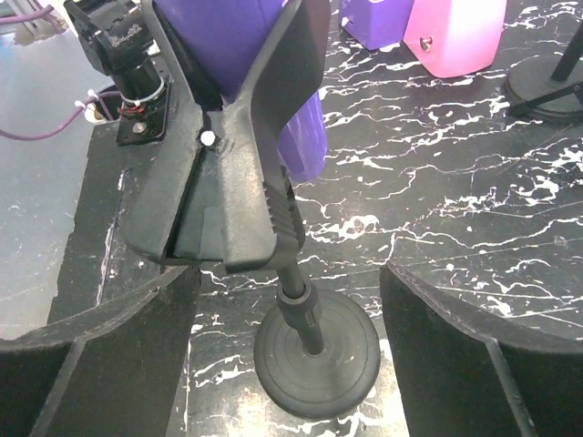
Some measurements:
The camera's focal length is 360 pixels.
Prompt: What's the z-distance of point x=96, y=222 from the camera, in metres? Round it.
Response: around 0.43 m

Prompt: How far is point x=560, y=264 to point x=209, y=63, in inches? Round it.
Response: around 14 in

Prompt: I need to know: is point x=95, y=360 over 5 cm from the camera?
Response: yes

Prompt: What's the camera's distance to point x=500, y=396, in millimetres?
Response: around 61 mm

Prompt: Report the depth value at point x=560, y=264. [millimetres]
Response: around 327 mm

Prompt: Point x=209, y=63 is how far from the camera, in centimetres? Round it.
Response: around 9 cm

